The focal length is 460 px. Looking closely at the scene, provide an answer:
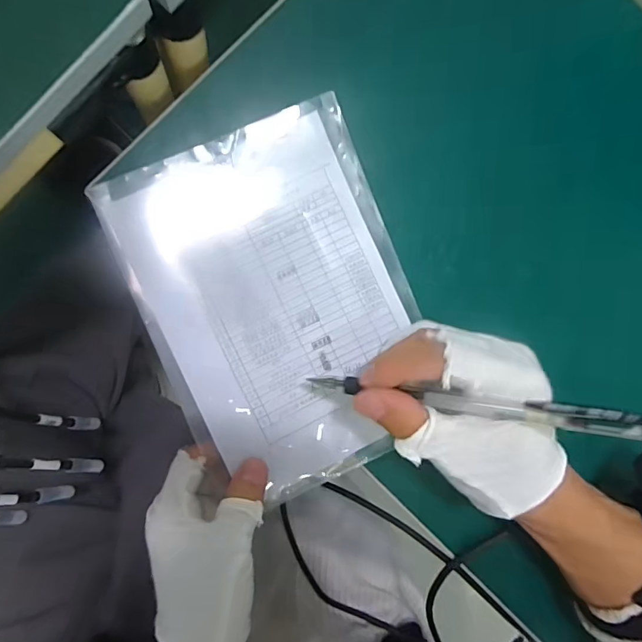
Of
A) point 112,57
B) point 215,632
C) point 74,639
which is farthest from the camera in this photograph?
point 74,639

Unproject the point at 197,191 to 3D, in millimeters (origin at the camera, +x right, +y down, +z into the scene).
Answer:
(-80, -83, 283)

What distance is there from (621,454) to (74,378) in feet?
1.450

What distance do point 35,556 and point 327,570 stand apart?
24.0cm

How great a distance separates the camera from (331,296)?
303 millimetres

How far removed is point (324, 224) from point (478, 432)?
153 millimetres

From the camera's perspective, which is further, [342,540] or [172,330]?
[342,540]

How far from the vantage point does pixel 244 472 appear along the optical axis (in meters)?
0.283

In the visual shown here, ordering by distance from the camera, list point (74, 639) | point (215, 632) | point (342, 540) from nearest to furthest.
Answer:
point (215, 632) → point (74, 639) → point (342, 540)

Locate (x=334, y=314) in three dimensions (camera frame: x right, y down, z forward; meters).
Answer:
(0.008, -0.005, 0.304)

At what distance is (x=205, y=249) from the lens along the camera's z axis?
28.6cm

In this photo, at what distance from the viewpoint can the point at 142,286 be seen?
0.907 feet

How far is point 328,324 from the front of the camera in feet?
0.994

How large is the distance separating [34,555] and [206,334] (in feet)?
0.807

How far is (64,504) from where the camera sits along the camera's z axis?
366 millimetres

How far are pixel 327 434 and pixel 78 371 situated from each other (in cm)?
25.9

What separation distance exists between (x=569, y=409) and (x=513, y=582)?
0.192 metres

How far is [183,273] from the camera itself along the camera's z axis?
28.2 cm

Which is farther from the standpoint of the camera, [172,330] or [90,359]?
[90,359]

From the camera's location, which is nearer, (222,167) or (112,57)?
(112,57)

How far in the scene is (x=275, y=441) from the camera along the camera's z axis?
0.972 ft

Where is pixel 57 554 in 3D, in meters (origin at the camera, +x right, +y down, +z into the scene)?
(-0.216, 0.190, 0.355)

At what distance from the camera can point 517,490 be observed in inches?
9.94
